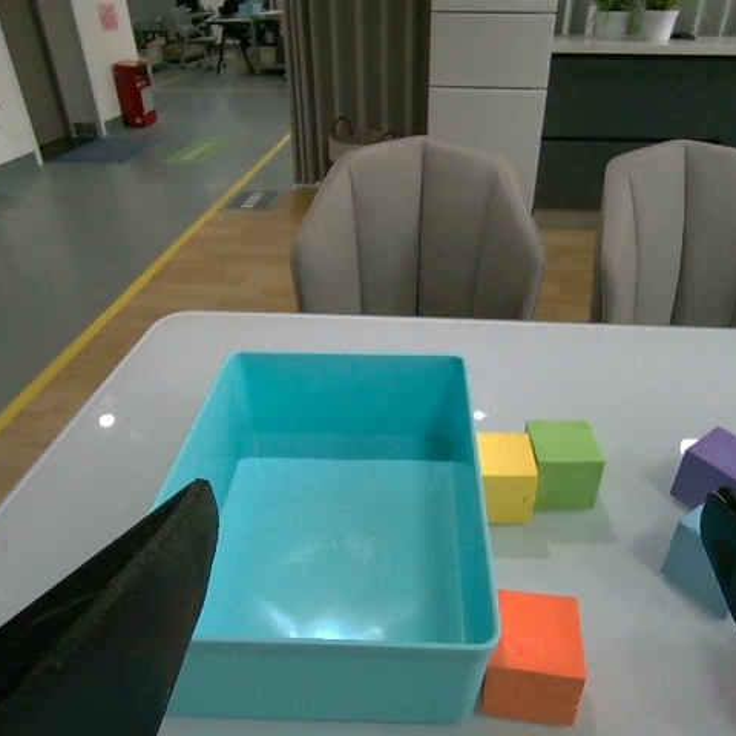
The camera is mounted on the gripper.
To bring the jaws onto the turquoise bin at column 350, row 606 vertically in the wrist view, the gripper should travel 335 millimeters down.
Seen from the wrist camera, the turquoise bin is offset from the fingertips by 48 millimeters to the left.
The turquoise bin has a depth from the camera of 489 millimeters.
